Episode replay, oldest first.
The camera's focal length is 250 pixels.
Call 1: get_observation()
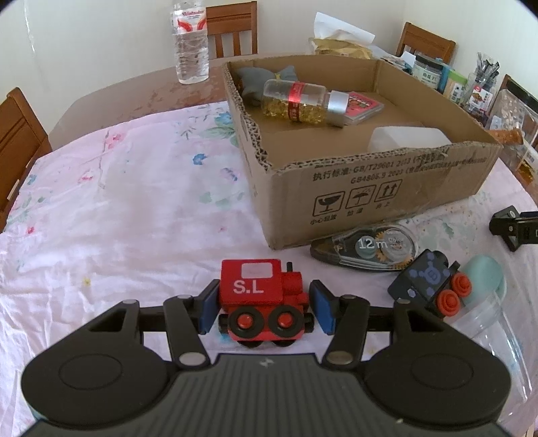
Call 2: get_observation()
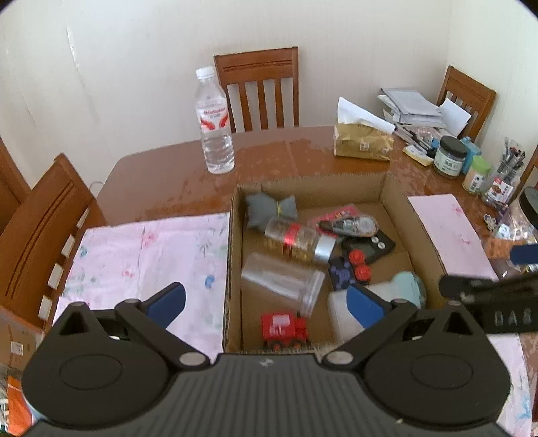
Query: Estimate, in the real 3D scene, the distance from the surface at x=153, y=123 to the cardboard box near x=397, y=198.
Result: My estimate is 1.275 m.
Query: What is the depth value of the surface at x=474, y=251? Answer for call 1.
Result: Depth: 0.176 m.
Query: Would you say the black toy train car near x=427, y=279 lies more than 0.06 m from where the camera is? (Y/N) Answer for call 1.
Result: Y.
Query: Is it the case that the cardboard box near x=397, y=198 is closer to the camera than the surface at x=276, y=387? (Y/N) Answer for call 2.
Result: N.
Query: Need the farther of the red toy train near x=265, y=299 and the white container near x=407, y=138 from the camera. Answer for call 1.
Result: The white container is deeper.
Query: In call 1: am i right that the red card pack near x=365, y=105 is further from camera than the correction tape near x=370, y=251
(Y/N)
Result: Y.
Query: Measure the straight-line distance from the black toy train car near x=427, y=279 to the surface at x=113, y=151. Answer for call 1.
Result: Approximately 0.347 m.
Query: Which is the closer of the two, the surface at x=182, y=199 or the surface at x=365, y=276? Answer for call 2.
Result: The surface at x=365, y=276 is closer to the camera.
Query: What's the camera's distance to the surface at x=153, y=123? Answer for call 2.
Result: Maybe 1.181 m.
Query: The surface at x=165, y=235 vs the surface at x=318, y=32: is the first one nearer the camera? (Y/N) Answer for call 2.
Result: Y.
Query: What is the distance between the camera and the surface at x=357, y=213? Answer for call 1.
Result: It's about 0.170 m away.
